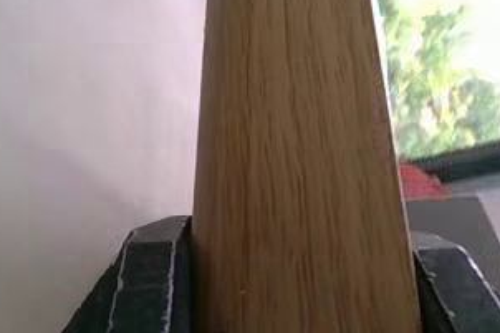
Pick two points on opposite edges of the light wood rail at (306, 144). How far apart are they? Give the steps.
Real size ≈ 2.6 cm
Edges: (197, 150), (393, 141)
Size in pixels = √((393 - 197)² + (150 - 141)²) = 196 px
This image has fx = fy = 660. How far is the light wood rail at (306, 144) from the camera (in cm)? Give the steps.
Distance = focal length × real size / size in pixels = 660 × 2.6 / 196 = 8.8 cm
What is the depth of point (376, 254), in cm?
7.9
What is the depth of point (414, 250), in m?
0.083
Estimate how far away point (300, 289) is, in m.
0.076
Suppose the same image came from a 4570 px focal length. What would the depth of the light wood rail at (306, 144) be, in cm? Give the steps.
Distance = focal length × real size / size in pixels = 4570 × 2.6 / 196 = 60.6 cm
